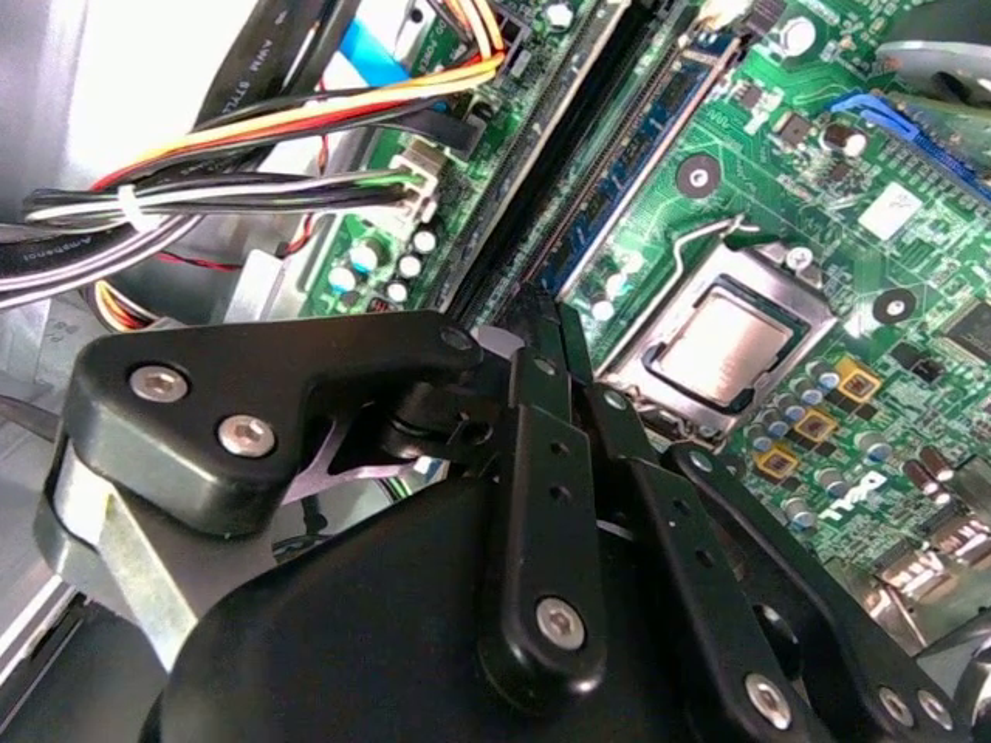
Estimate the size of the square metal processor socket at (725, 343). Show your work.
Actual size ≈ 3.3 cm
Edges: (694, 393), (751, 305)
Apparent size = √((751 − 694)² + (393 − 305)²) = 105 px
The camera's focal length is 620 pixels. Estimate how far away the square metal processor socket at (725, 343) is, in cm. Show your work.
Depth = focal length × actual size ÷ apparent size = 620 × 3.3 ÷ 105 = 19.5 cm
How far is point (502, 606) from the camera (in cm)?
6.5
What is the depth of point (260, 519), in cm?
7.5
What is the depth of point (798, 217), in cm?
17.1
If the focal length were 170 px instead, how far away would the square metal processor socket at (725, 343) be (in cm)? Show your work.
Depth = focal length × actual size ÷ apparent size = 170 × 3.3 ÷ 105 = 5.3 cm
